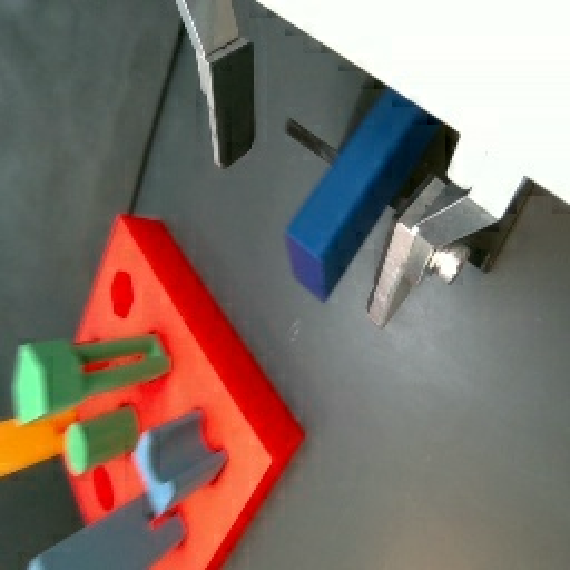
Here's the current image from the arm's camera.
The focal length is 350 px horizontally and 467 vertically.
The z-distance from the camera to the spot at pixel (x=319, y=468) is 278 mm.
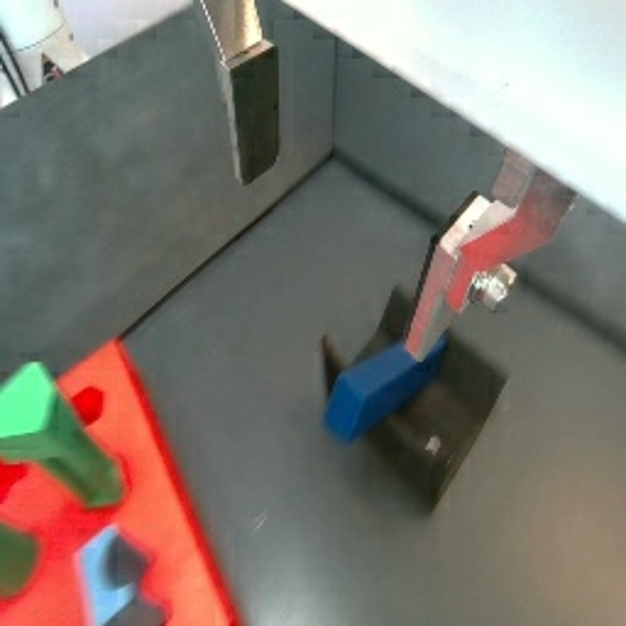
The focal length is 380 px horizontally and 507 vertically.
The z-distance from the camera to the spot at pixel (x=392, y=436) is 297 mm.
